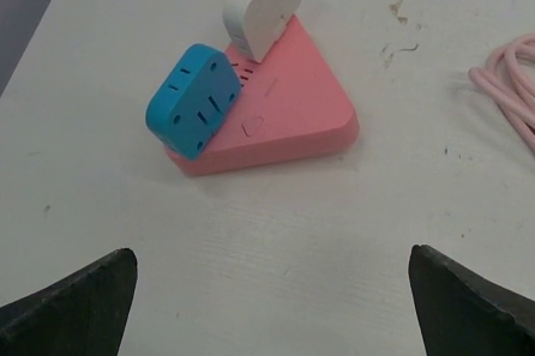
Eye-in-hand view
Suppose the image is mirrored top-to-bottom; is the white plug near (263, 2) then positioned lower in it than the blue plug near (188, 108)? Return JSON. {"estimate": "yes"}
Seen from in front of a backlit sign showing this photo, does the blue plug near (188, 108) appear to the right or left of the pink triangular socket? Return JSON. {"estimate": "left"}
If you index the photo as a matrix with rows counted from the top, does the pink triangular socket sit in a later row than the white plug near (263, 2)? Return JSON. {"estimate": "yes"}
